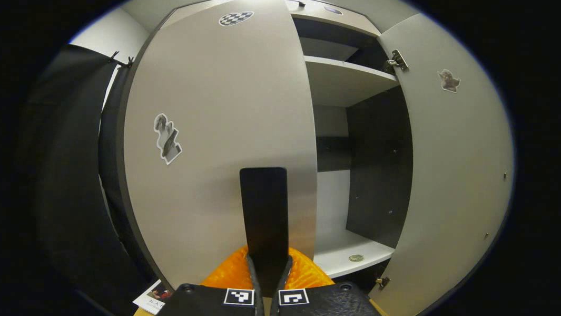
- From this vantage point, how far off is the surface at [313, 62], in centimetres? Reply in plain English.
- The z-distance from the camera to the surface at [313, 62] is 11.7 cm.
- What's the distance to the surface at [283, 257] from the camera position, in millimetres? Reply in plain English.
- The z-distance from the camera to the surface at [283, 257] is 89 mm.
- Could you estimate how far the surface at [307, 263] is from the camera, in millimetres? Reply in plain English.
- The depth of the surface at [307, 263] is 89 mm.
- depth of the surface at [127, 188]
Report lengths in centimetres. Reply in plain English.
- Measured from the camera, the surface at [127, 188] is 7.9 cm away.
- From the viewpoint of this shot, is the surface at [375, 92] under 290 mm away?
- Yes
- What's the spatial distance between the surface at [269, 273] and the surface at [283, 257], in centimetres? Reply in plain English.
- distance from the surface at [269, 273] to the surface at [283, 257] is roughly 1.8 cm
